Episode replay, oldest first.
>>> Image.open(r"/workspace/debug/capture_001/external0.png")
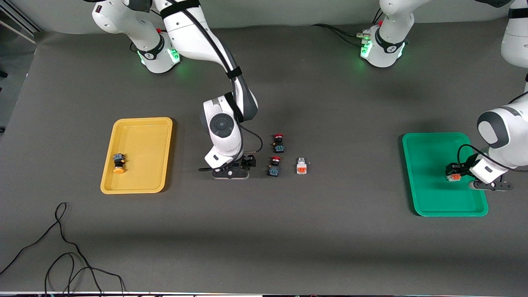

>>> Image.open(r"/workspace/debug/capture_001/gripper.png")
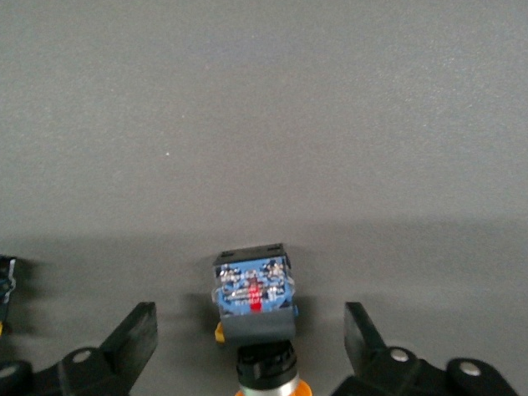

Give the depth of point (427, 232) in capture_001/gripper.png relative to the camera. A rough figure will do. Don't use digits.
seventeen centimetres
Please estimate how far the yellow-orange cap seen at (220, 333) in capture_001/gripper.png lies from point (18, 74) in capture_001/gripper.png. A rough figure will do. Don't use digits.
seventeen centimetres
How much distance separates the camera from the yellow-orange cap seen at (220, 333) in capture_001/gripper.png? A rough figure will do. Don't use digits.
sixteen centimetres
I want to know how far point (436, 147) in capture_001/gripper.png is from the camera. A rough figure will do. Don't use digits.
seventeen centimetres
